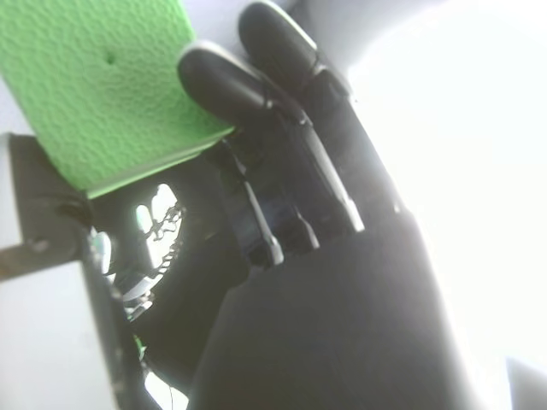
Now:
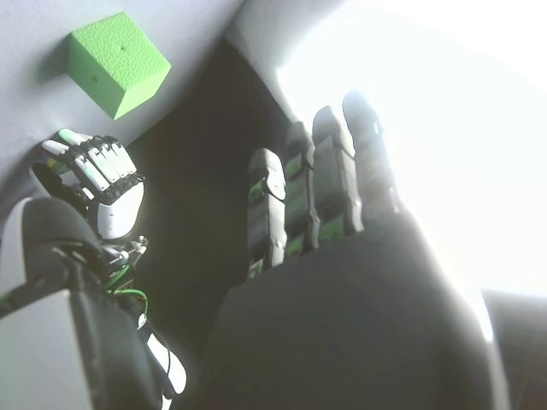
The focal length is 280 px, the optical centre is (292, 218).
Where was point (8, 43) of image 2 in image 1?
out of view
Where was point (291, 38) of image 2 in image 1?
[377, 30]
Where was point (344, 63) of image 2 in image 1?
[446, 73]
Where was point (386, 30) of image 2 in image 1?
[529, 35]
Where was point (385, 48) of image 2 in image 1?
[519, 61]
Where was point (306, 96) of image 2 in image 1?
[379, 107]
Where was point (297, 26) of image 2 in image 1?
[389, 14]
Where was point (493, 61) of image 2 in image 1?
out of view
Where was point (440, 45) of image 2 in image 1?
out of view
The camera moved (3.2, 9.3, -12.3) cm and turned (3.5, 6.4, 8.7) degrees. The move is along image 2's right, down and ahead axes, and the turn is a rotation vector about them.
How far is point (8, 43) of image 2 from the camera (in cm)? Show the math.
Same point in image 1: out of view, so can't triangulate
Depth: about 18.1 cm
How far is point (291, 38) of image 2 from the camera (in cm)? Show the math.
Same point in image 1: (377, 30)
Lens distortion: small
Corrected for the turn = (377, 30) rotated by (-3.5, -6.4, -8.7) degrees = (315, 50)
Parallax in x = 315 - 291 = 24 px
Pixels from centre = 315 - 292 = 23 px
Depth = (focal length * move right - pixels from centre * move ahead) / parallax = (280 * 3.2 - 23 * (-12.3)) / 24 = (896 - (-282.9)) / 24 = 1178.9 / 24 = 49.1 cm
